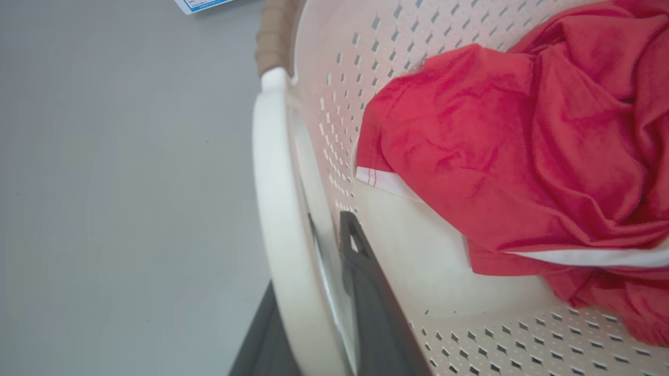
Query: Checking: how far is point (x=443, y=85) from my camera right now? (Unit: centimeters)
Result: ~20.8 centimeters
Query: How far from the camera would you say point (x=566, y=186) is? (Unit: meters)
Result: ~0.188 meters
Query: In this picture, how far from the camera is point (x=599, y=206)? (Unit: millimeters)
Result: ~177 millimeters
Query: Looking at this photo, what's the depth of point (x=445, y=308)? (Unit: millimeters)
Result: ~197 millimeters
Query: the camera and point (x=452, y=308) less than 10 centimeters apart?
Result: nope
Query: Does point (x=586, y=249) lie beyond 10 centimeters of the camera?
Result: yep
